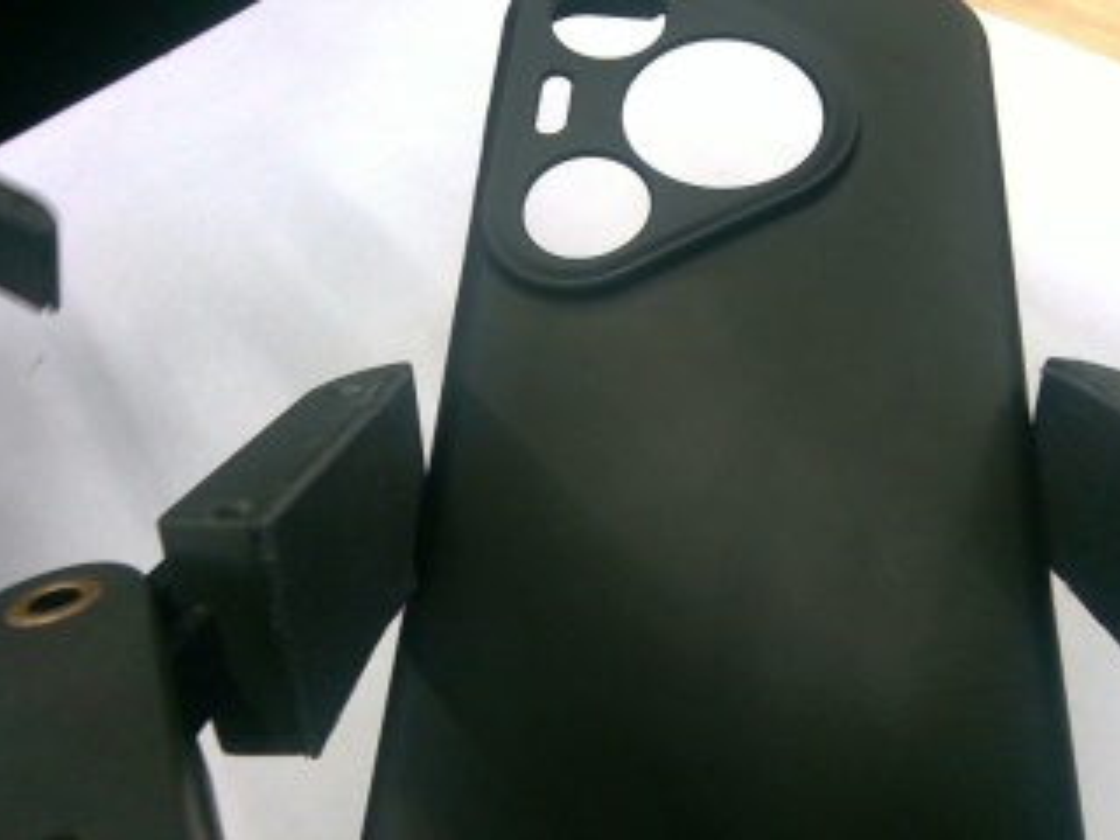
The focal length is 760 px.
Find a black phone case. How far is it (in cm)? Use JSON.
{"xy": [729, 645], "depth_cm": 8.0}
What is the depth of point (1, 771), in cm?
4.6
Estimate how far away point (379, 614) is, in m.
0.081
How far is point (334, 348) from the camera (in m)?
0.271
